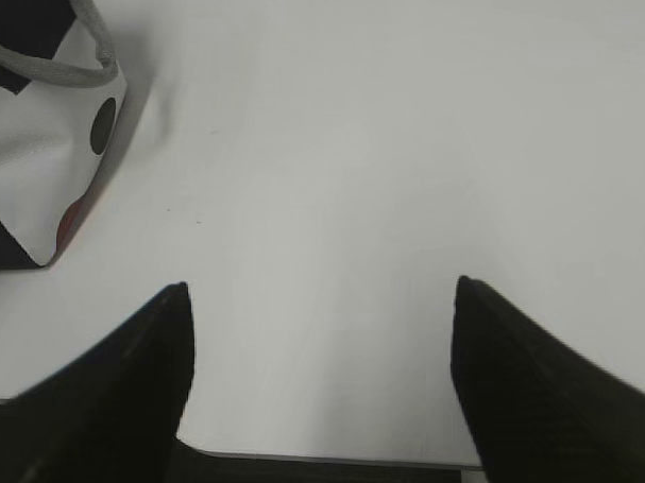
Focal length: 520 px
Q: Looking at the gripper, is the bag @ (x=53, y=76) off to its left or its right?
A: The answer is left.
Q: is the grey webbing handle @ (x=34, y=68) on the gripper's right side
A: no
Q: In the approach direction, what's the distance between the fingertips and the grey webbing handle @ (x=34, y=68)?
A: I'd say 9.6in.
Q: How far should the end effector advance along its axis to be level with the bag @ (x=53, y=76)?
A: The bag @ (x=53, y=76) is 9.9in ahead.
